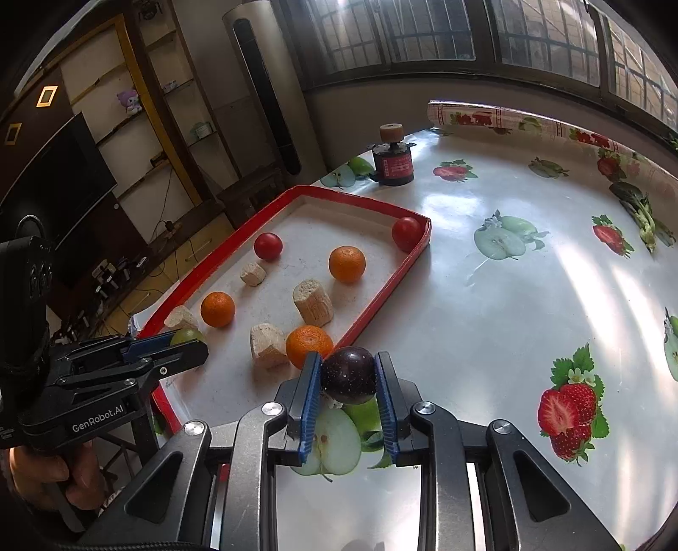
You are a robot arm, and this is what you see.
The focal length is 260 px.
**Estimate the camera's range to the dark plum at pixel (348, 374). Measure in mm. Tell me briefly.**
The dark plum at pixel (348, 374) has a depth from the camera of 110 millimeters.

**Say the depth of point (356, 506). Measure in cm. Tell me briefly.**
In camera coordinates, point (356, 506) has a depth of 12.7 centimeters.

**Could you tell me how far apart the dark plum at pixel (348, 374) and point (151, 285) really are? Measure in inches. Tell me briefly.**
The dark plum at pixel (348, 374) and point (151, 285) sit about 70.9 inches from each other.

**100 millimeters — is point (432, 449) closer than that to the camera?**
yep

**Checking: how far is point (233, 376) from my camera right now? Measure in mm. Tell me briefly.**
In this image, the depth of point (233, 376) is roughly 209 millimeters.

